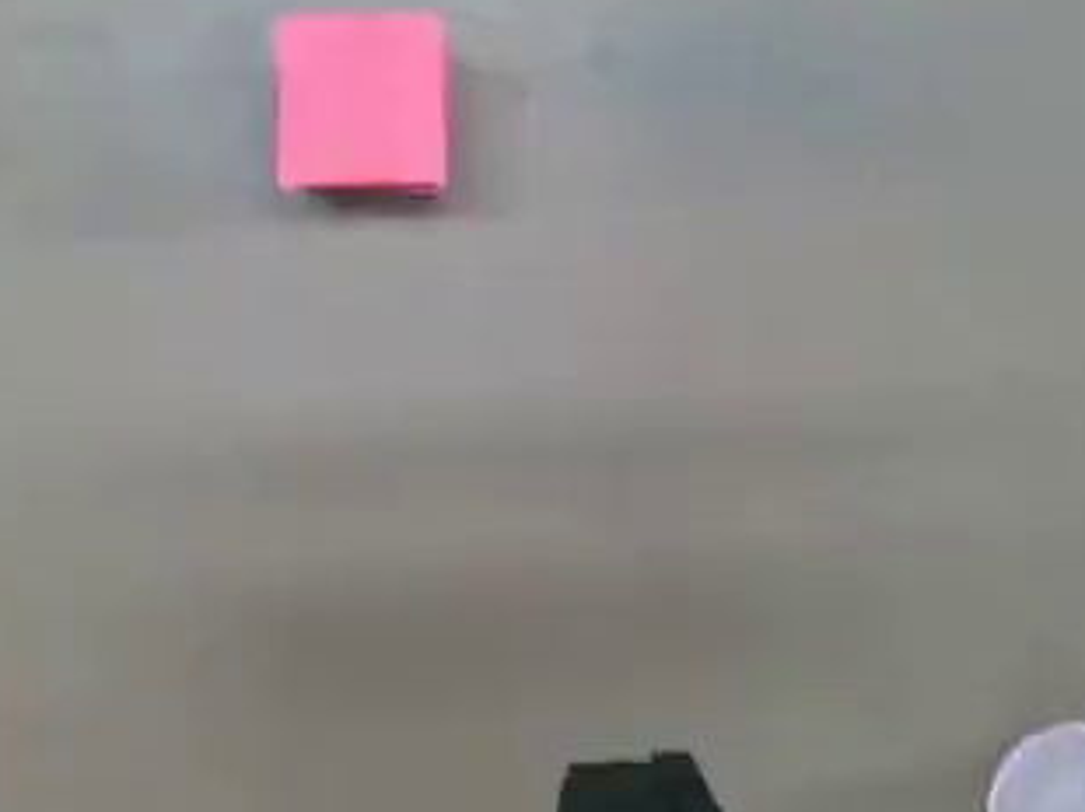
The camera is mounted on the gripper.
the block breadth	2.3 in
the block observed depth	18.9 in
